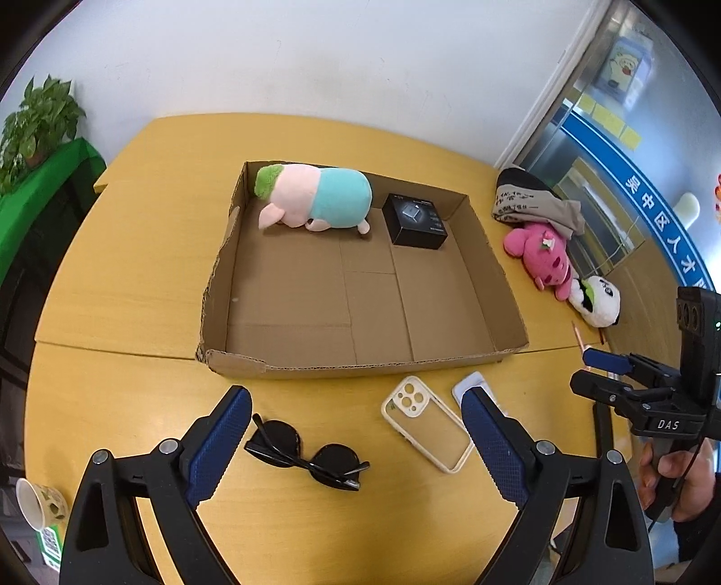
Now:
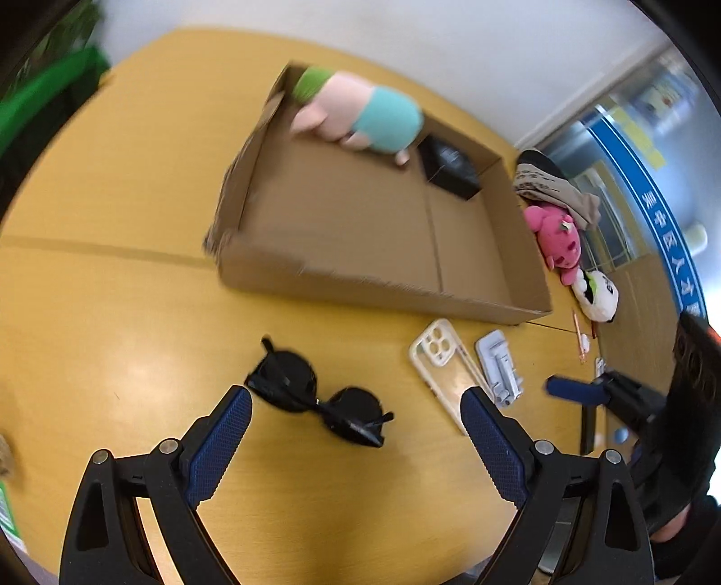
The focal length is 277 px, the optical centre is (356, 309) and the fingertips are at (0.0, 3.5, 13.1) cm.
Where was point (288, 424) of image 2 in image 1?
[280, 476]
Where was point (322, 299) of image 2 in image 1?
[296, 378]
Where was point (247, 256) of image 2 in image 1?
[229, 363]
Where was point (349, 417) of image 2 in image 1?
[329, 469]
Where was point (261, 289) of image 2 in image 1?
[247, 377]
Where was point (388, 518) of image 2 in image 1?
[375, 547]
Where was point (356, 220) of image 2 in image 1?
[324, 301]
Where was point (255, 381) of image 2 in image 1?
[251, 447]
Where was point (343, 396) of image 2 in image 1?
[323, 452]
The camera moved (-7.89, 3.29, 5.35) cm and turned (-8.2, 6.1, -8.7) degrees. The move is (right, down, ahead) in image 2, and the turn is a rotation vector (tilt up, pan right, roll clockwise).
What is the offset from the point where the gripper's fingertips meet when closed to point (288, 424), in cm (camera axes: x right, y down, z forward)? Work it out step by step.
Same point in image 1: (280, 476)
Lens distortion: too large to triangulate
Estimated depth ≈ 22.4 cm
Right of the camera ≈ -6.0 cm
Down from the camera ≈ 10.1 cm
Offset = (right, down, depth) − fingertips = (-6.0, 10.1, 22.4) − (0.0, 3.5, 13.1) = (-6.0, 6.6, 9.3) cm
Between the fingers? no
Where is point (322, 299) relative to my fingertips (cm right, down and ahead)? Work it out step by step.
Same point in image 1: (296, 378)
Lens distortion: small
With the camera's turn undone = (296, 378) rotated by (8.2, -6.1, 8.7) degrees = (259, 327)
Shift in x = 259 − 322 = -63 px
Pixels from centre = 259 − 356 = -97 px
Depth = (focal length × move right − pixels from centre × move ahead) ÷ shift = (277 × (-7.89) − (-97) × 5.35) ÷ (-63) = (-2185.53 − (-518.95)) ÷ (-63) = -1666.58 ÷ (-63) = 26.5 cm
Right of the camera = (x − centre x) × depth ÷ focal length = (322 − 356) × 26.5 ÷ 277 = -3.3 cm
Down from the camera = (y − centre y) × depth ÷ focal length = (299 − 309) × 26.5 ÷ 277 = -1.0 cm
Offset = (right, down, depth) − fingertips = (-3.3, -1.0, 26.5) − (0.0, 3.5, 13.1) = (-3.3, -4.5, 13.4) cm
Between the fingers? no
